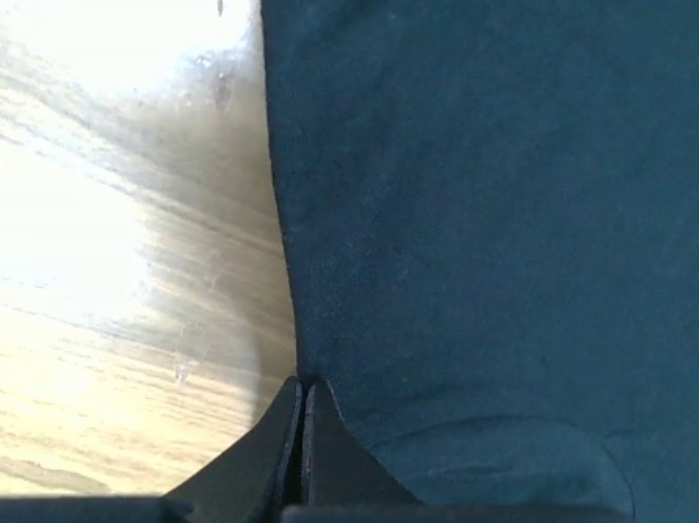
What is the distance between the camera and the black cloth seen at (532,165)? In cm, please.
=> 21.8 cm.
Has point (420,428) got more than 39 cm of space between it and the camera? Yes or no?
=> No.
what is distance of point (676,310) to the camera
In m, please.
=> 0.248 m.
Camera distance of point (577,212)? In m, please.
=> 0.226 m.
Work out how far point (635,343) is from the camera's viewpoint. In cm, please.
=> 25.0 cm.
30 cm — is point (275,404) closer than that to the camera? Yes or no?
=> Yes.
